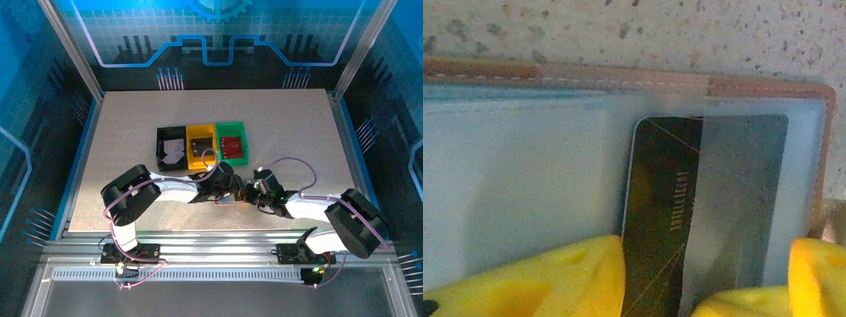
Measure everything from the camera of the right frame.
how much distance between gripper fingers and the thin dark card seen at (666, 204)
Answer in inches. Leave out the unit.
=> 0.6
